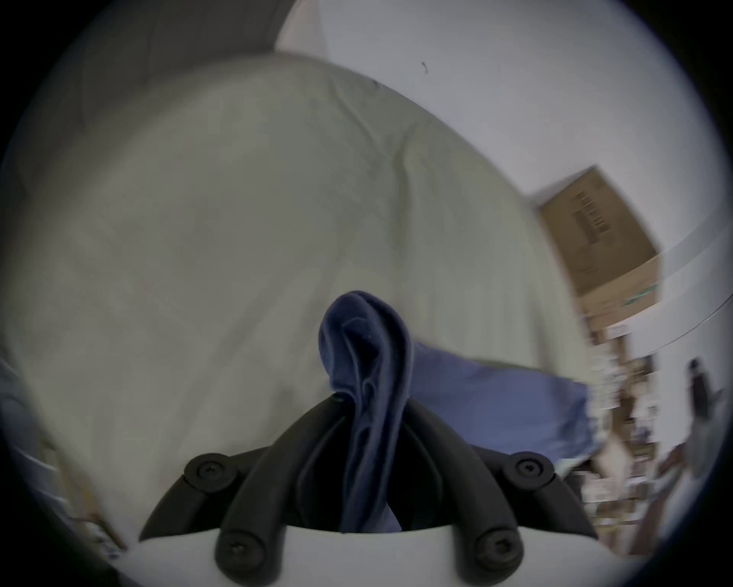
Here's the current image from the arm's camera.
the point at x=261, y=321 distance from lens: 0.136 m
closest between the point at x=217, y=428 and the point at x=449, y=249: The point at x=217, y=428
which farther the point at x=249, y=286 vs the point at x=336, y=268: The point at x=336, y=268
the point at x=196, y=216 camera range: 0.136 m
